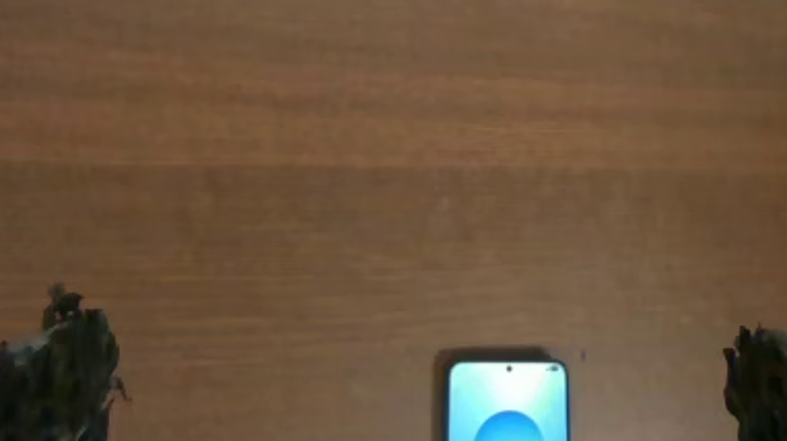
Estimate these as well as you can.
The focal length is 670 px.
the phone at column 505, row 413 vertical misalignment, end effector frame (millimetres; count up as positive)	-244
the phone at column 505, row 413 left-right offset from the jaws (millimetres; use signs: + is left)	-40
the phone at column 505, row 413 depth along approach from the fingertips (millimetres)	198
